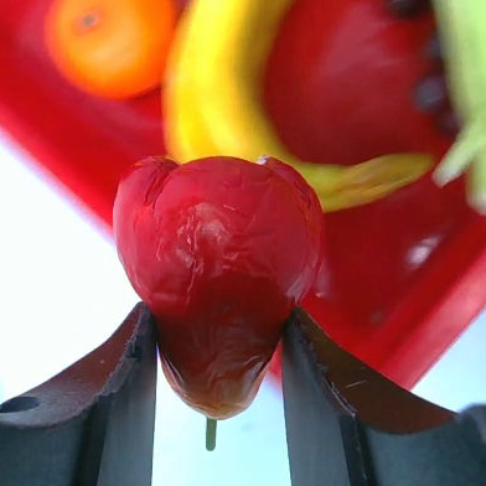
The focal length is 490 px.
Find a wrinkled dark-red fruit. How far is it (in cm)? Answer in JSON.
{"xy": [217, 234], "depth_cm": 10.6}
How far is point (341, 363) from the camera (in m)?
0.093
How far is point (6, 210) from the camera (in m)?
0.360
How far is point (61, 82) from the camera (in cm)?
32.6
